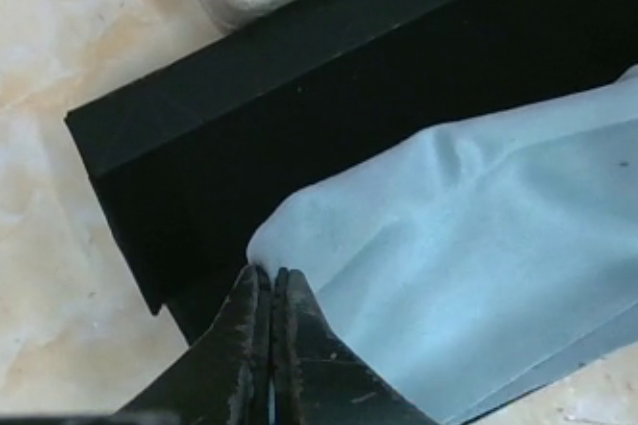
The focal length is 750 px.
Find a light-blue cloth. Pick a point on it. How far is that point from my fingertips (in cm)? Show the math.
Where the fingertips would meet: at (276, 290), depth ≈ 14.9 cm
Light-blue cloth: at (506, 249), depth ≈ 16.4 cm
Forward = object depth - fingertip depth = 16.4 - 14.9 = 1.5 cm
Right of the fingertips ≈ 5.0 cm
Down from the fingertips ≈ -0.7 cm
Distance = √(forward² + right² + down²) = √(1.5² + 5.0² + (-0.7)²) = 5.3 cm
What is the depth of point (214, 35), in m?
0.202
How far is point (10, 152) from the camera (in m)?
0.197
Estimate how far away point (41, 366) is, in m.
0.194
